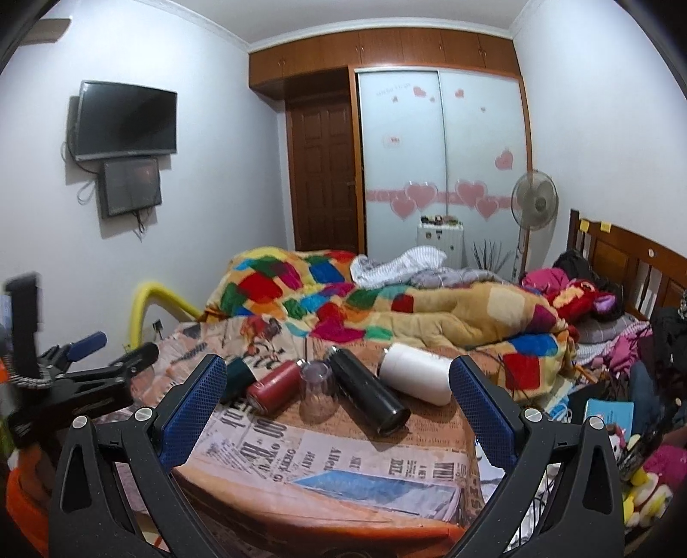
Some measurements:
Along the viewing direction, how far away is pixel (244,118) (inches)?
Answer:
81.5 inches
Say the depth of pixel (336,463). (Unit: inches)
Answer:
13.2 inches
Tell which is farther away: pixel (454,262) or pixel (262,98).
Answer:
pixel (262,98)
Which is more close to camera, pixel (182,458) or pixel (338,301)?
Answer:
pixel (182,458)
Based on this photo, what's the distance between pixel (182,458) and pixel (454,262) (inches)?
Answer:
81.3 inches
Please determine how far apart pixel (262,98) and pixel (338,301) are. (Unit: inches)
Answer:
101.8 inches
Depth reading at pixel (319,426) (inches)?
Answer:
16.1 inches
